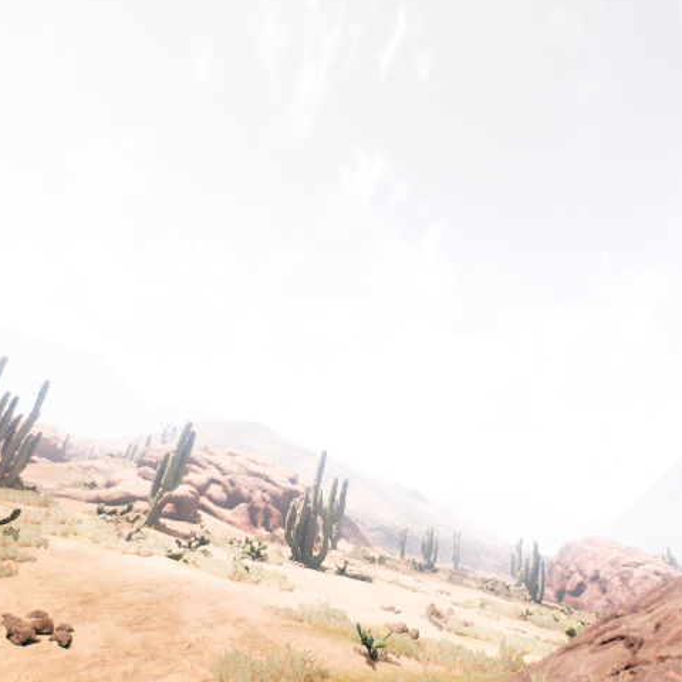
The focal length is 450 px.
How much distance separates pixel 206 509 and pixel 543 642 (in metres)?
18.4

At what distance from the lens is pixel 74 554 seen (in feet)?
24.3

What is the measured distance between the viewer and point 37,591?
15.8 feet

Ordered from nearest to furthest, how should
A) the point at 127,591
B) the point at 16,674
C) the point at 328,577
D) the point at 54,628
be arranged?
the point at 16,674
the point at 54,628
the point at 127,591
the point at 328,577

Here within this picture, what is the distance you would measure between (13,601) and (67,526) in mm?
6577

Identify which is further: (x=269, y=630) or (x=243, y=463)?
(x=243, y=463)

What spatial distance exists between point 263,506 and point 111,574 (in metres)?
20.4

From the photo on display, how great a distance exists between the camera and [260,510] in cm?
2591

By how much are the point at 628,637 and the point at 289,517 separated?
1344 centimetres

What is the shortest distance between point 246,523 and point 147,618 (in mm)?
21456

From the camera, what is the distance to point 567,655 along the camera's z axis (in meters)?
4.10

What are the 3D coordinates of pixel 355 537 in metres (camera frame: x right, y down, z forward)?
(1.09, 19.10, 45.14)

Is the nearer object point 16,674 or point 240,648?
point 16,674

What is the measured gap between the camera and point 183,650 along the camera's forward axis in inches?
164

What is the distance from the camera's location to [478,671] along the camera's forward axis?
573 cm

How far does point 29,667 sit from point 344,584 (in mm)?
11070

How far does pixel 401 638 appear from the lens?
23.0 feet

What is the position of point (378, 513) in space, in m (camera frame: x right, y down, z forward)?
(5.63, 28.69, 77.40)

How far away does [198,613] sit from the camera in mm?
5766

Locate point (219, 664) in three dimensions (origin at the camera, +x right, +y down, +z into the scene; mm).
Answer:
(-1129, 2932, 4165)

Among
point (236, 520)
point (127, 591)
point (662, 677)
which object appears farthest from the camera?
point (236, 520)

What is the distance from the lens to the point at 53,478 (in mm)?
24191

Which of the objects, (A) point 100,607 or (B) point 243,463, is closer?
(A) point 100,607
